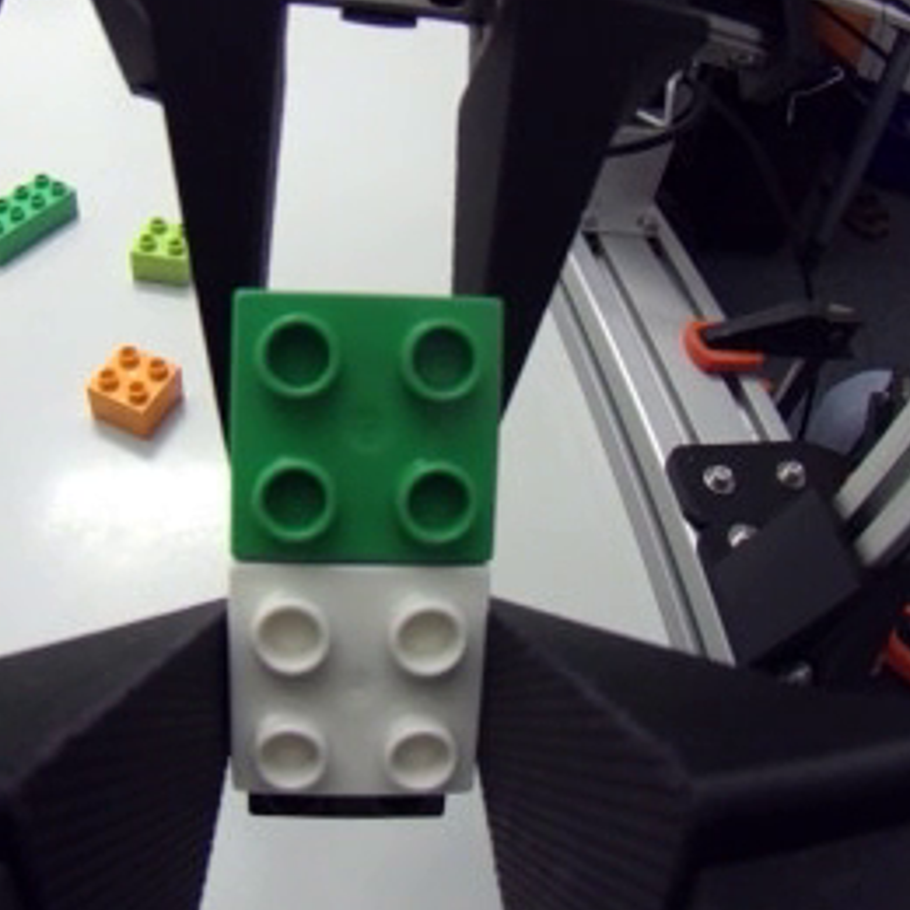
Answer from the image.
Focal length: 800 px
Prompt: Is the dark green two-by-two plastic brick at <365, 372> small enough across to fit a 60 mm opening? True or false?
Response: true

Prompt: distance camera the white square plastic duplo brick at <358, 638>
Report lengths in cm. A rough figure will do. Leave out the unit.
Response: 9

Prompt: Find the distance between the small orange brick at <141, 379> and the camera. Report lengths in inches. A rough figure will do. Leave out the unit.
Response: 13

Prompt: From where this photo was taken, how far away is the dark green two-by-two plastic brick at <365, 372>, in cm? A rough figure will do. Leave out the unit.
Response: 9

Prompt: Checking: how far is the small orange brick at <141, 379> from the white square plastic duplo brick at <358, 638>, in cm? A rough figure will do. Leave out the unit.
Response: 27

